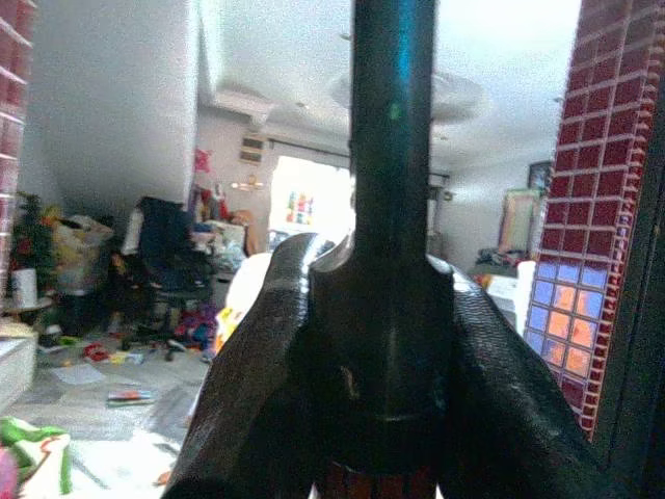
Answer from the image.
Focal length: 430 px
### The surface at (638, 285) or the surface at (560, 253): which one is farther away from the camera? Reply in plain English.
When the surface at (638, 285) and the surface at (560, 253) are compared by camera distance, the farther is the surface at (560, 253).

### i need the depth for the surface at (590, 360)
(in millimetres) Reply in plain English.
The camera depth at the surface at (590, 360) is 682 millimeters.

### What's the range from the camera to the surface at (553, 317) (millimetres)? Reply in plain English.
The photo places the surface at (553, 317) at a depth of 758 millimeters.

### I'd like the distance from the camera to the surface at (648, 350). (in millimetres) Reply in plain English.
The camera is separated from the surface at (648, 350) by 654 millimeters.

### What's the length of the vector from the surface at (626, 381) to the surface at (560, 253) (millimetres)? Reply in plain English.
The segment joining the surface at (626, 381) and the surface at (560, 253) has a length of 226 millimeters.

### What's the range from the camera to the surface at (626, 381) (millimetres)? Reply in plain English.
The range from the camera to the surface at (626, 381) is 663 millimeters.

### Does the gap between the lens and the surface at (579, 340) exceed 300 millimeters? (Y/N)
Y

